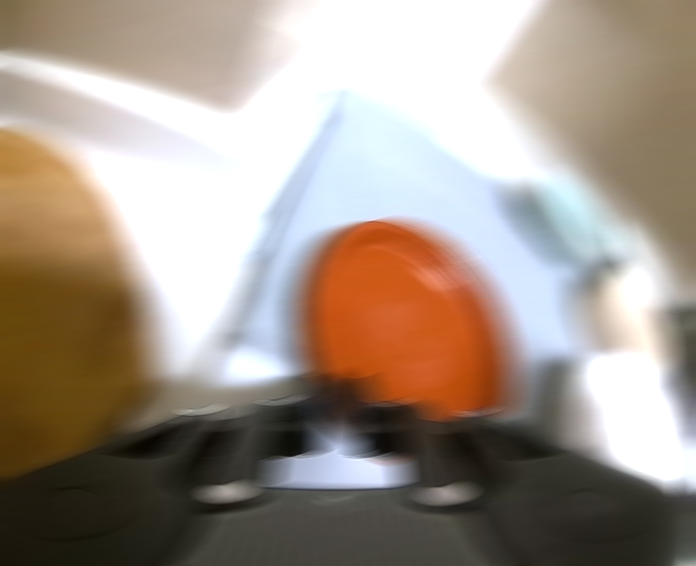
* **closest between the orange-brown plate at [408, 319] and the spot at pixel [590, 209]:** The orange-brown plate at [408, 319]
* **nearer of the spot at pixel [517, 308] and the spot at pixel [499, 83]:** The spot at pixel [517, 308]
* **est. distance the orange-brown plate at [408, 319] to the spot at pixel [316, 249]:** 6.5 centimetres
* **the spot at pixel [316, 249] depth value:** 21.1 centimetres
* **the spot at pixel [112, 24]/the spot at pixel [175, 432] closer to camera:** The spot at pixel [175, 432]
